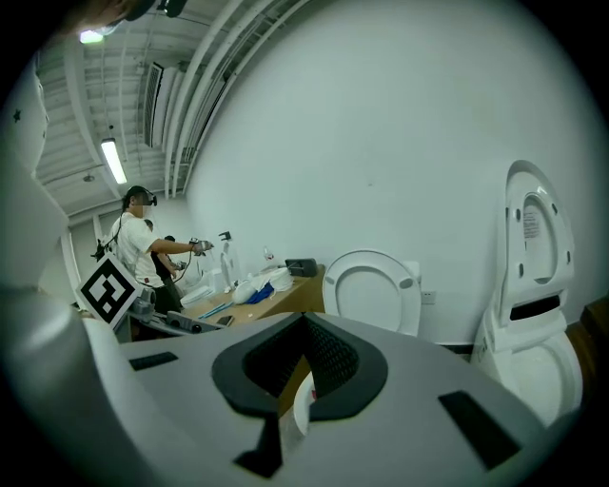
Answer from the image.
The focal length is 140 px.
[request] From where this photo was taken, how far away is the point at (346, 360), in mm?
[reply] 60mm
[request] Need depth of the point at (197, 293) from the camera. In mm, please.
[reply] 1747mm
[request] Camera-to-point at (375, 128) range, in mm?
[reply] 506mm
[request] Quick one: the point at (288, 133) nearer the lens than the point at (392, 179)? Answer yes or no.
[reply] No
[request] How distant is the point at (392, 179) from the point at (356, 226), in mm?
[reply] 286mm
